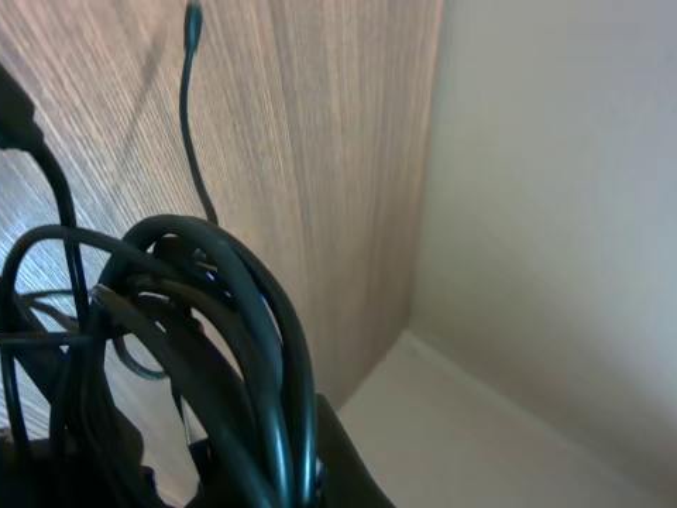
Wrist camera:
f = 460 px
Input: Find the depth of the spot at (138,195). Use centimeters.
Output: Looks like 28.3 cm.
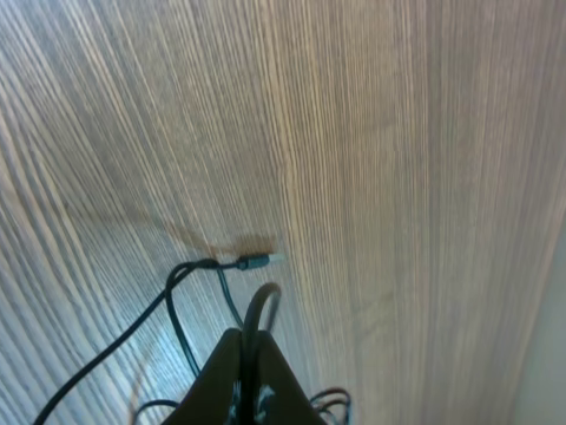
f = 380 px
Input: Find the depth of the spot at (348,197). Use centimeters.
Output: Looks like 28.9 cm.
